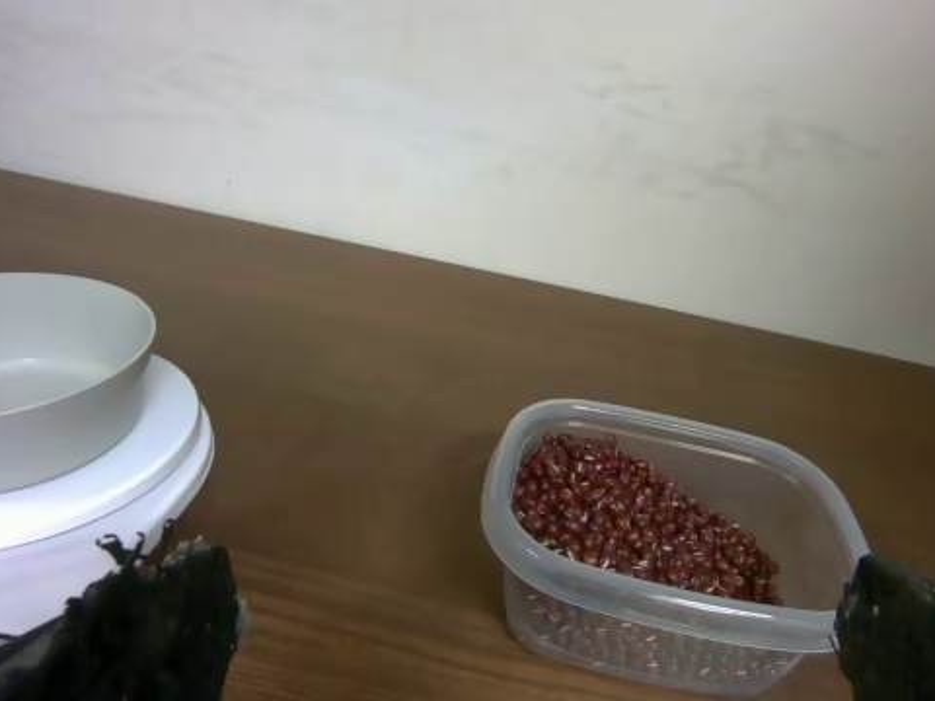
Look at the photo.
Right or left: which way to slide the gripper toward the bowl @ (10,380)?

Left

What depth would a depth sensor at the camera report for the bowl @ (10,380)? No need to be exact.

12 inches

would 3.7 inches of forward travel leave the gripper short of the beans @ (634,511)

Yes

left or right for the beans @ (634,511)

Right

